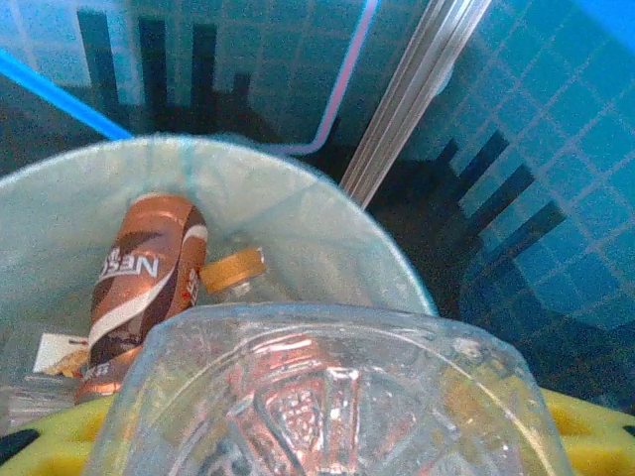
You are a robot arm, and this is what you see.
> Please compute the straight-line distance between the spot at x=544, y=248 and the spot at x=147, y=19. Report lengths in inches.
15.3
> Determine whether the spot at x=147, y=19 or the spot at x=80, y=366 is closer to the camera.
spot at x=80, y=366
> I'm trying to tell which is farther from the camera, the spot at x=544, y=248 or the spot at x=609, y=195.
spot at x=544, y=248
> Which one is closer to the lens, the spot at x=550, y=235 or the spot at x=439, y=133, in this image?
spot at x=550, y=235
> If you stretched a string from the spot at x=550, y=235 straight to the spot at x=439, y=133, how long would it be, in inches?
6.6
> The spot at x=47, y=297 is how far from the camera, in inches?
10.0
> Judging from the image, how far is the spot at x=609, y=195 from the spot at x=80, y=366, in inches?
14.5
